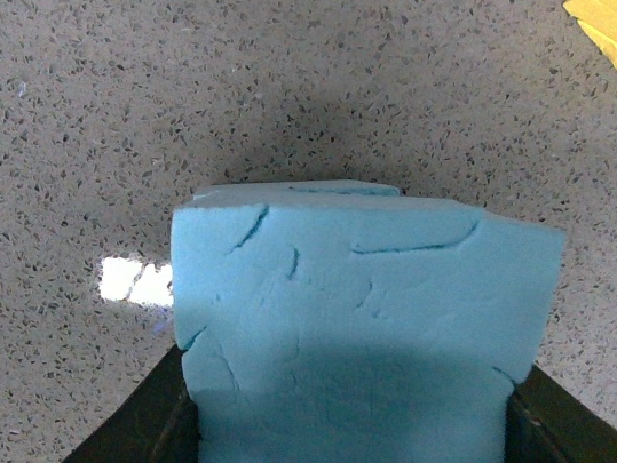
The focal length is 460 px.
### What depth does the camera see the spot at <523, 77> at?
Approximately 195 mm.

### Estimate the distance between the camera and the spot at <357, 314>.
About 69 mm from the camera.

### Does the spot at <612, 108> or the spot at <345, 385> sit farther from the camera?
The spot at <612, 108>, I'd say.

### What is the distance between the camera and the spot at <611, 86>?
Close to 202 mm.

